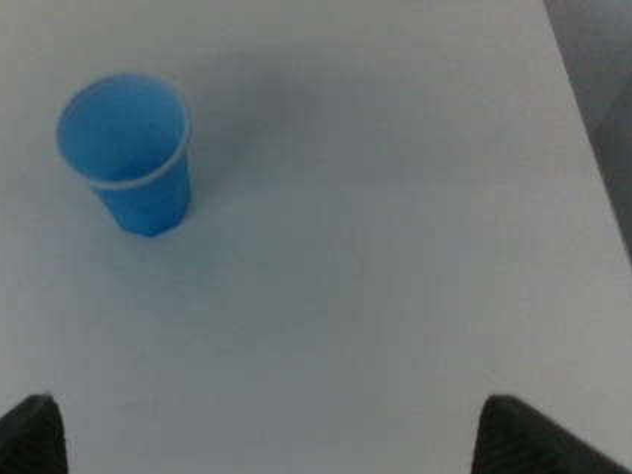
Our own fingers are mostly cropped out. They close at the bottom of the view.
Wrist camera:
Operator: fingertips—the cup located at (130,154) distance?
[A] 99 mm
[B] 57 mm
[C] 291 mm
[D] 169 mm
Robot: C
